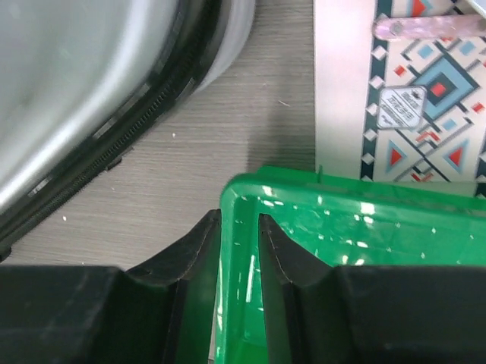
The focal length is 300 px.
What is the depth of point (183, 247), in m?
0.10
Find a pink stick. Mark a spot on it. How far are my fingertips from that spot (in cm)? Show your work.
Where the fingertips would meet: pixel (238, 217), depth ~ 14.9 cm
Pink stick: pixel (426, 29), depth ~ 17.7 cm
Forward = object depth - fingertip depth = 17.7 - 14.9 = 2.8 cm
Right of the fingertips ~ 11.2 cm
Down from the fingertips ~ -11.0 cm
Straight-line distance = sqrt(forward**2 + right**2 + down**2) = sqrt(2.8**2 + 11.2**2 + (-11.0)**2) = 15.9 cm
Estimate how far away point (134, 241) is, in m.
0.31
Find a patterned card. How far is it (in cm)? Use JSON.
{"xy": [426, 91], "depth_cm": 19.6}
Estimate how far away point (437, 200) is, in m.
0.20
